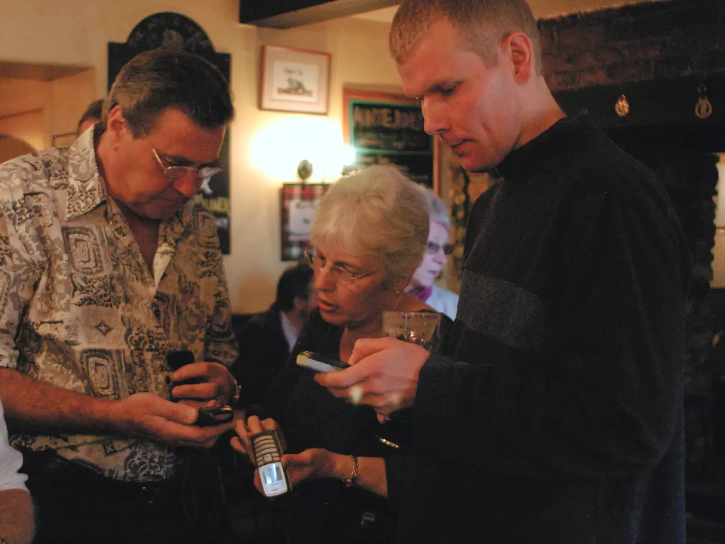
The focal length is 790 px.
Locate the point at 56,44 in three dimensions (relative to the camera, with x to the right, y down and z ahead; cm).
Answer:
(-184, -136, 473)

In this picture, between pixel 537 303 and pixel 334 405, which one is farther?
pixel 334 405

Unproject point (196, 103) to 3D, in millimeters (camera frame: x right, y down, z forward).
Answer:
(-409, -412, 1940)

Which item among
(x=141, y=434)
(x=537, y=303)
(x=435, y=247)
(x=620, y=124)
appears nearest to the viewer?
(x=537, y=303)

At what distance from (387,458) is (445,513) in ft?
1.72

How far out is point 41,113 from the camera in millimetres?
5949

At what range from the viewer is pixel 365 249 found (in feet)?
6.53

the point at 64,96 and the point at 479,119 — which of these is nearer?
the point at 479,119

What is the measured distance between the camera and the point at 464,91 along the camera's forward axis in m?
1.28

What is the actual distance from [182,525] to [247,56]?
4.08m

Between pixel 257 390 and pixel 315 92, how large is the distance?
3.85m

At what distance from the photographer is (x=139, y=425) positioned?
1763mm

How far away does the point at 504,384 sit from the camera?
46.3 inches

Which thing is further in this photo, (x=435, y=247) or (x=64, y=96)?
(x=64, y=96)

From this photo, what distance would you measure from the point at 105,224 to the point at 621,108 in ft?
11.2

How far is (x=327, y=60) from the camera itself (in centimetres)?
584

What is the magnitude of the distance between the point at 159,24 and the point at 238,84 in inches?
26.3

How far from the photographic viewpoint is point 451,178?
6454 millimetres

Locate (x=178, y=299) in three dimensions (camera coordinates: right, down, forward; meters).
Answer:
(-0.49, 0.07, 2.08)

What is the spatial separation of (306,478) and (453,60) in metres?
0.98

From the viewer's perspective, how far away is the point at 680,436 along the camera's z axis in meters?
1.24

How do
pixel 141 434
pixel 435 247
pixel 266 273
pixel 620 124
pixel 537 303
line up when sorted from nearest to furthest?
1. pixel 537 303
2. pixel 141 434
3. pixel 435 247
4. pixel 620 124
5. pixel 266 273

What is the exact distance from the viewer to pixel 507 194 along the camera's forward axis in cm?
136
